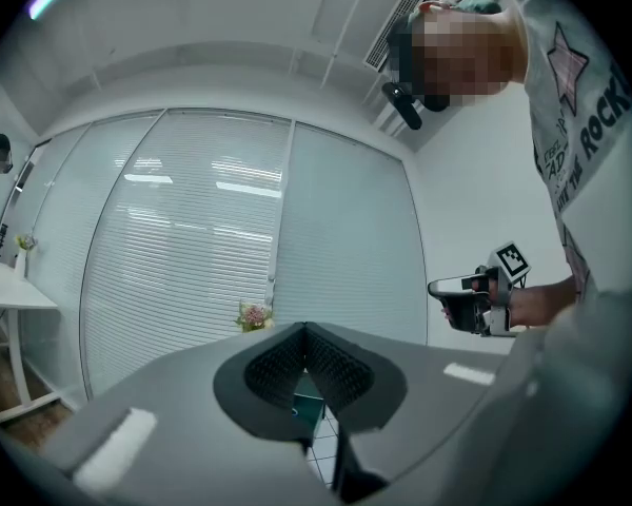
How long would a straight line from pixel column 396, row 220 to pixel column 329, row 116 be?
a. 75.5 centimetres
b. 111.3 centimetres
b

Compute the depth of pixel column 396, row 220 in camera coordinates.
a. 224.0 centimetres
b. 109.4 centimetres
b

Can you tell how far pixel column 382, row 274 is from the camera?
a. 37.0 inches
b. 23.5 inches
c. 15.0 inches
a

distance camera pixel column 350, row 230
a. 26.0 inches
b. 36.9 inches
b

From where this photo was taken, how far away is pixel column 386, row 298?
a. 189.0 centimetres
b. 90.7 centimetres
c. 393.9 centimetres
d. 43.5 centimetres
b

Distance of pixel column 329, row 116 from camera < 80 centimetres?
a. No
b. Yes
a

